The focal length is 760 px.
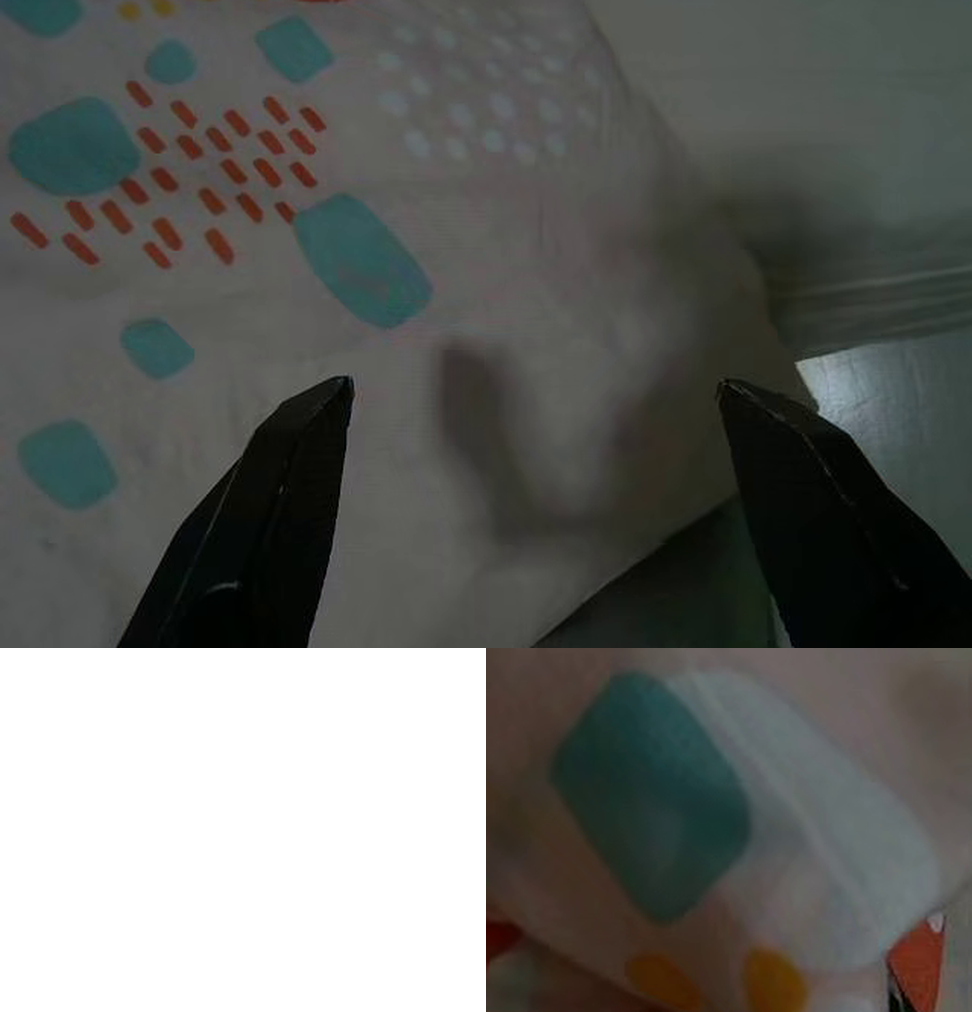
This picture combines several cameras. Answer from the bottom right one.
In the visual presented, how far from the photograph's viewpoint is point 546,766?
7.9 cm

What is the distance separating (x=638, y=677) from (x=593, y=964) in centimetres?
4.1

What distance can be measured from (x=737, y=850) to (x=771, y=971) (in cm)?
1.1

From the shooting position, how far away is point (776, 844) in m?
0.069

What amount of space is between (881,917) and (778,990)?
0.012 meters

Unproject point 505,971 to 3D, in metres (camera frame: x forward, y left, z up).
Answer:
(0.109, 0.032, -0.021)

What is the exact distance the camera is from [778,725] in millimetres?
79

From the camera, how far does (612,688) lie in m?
0.077

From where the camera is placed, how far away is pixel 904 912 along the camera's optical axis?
0.235 feet

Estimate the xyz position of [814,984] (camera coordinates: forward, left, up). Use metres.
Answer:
(0.067, -0.008, -0.014)

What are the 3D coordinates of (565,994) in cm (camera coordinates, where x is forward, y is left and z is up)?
(10.5, 2.3, -2.3)

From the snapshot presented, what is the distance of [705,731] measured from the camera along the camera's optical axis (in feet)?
0.240

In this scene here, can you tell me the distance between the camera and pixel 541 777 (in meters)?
0.079

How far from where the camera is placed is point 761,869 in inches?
2.72

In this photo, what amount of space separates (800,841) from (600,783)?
0.021 metres

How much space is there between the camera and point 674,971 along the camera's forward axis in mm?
85
